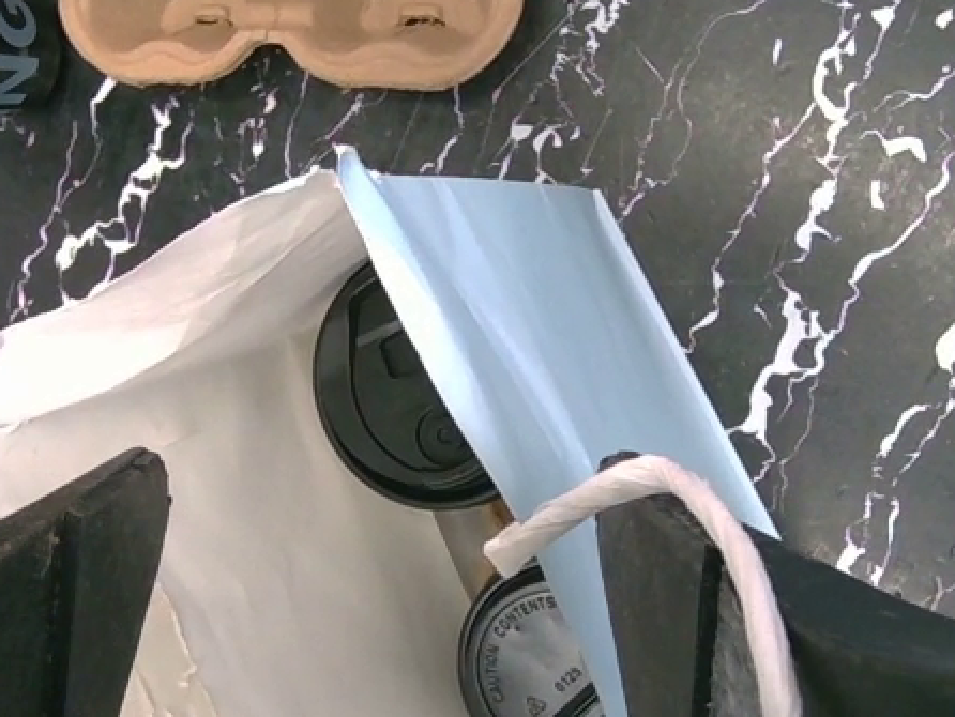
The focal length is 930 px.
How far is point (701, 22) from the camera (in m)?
0.38
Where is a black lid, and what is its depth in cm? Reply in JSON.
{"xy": [386, 422], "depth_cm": 29.7}
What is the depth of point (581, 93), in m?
0.40
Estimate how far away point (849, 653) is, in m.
0.07
